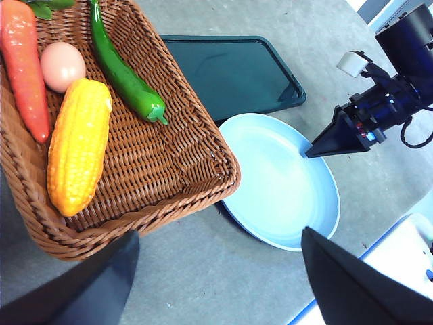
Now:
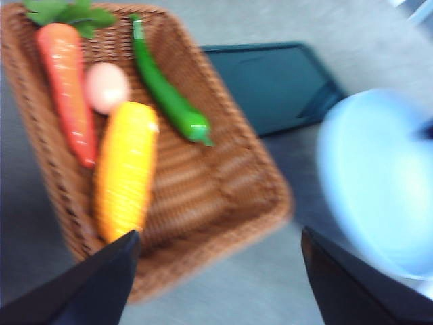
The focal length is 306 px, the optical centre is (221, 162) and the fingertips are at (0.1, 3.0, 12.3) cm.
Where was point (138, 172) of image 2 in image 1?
[91, 144]
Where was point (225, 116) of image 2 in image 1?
[182, 97]
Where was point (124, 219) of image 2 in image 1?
[77, 188]
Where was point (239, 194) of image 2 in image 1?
[194, 171]
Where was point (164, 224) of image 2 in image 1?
[119, 199]
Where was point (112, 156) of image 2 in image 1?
[66, 128]
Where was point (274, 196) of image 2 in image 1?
[227, 171]
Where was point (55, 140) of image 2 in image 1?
[9, 114]
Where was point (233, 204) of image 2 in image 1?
[187, 181]
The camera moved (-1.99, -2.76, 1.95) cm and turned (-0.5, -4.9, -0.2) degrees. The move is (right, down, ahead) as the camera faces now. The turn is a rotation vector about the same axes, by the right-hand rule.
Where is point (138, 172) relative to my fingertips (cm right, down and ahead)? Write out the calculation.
Same point in image 1: (91, 144)
Lens distortion: small
Without the rotation = (91, 144) rotated by (0.5, 4.9, 0.2) degrees = (121, 142)
Shift in y = 142 − 172 = -30 px
Pixels from centre = 142 − 162 = -20 px
Depth = (focal length × move down − pixels from centre × move ahead) ÷ shift = (306 × (-2.76) − (-20) × 1.95) ÷ (-30) = (-844.56 − (-39)) ÷ (-30) = -805.56 ÷ (-30) = 26.9 cm
Right of the camera = (x − centre x) × depth ÷ focal length = (138 − 221) × 26.9 ÷ 306 = -7.3 cm
Down from the camera = (y − centre y) × depth ÷ focal length = (172 − 162) × 26.9 ÷ 306 = 0.9 cm
Offset = (right, down, depth) − fingertips = (-7.3, 0.9, 26.9) − (0.1, 3.0, 12.3) = (-7.4, -2.1, 14.6) cm
If I closed now, would that point be between the fingertips? no
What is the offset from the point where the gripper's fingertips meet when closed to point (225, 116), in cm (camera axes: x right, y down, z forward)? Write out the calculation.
Same point in image 1: (182, 97)
Lens distortion: small
Without the rotation = (182, 97) rotated by (0.5, 4.9, 0.2) degrees = (209, 95)
Shift in y = 95 − 116 = -21 px
Pixels from centre = 95 − 162 = -67 px
Depth = (focal length × move down − pixels from centre × move ahead) ÷ shift = (306 × (-2.76) − (-67) × 1.95) ÷ (-21) = (-844.56 − (-130.65)) ÷ (-21) = -713.91 ÷ (-21) = 34.0 cm
Right of the camera = (x − centre x) × depth ÷ focal length = (225 − 221) × 34.0 ÷ 306 = 0.4 cm
Down from the camera = (y − centre y) × depth ÷ focal length = (116 − 162) × 34.0 ÷ 306 = -5.1 cm
Offset = (right, down, depth) − fingertips = (0.4, -5.1, 34.0) − (0.1, 3.0, 12.3) = (0.3, -8.1, 21.7) cm
If I closed now, would that point be between the fingertips? no
